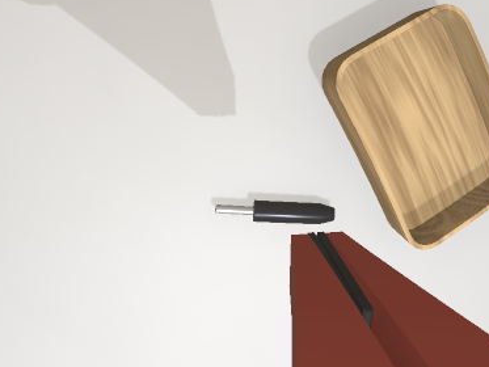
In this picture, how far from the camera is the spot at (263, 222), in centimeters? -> Around 20.0 cm.
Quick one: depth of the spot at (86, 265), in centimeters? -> Around 20.8 cm.
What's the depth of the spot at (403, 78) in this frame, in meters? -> Around 0.191 m.
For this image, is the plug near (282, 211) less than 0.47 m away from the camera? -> Yep.
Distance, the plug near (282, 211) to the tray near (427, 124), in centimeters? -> Around 8.3 cm.
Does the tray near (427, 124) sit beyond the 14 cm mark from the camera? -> Yep.
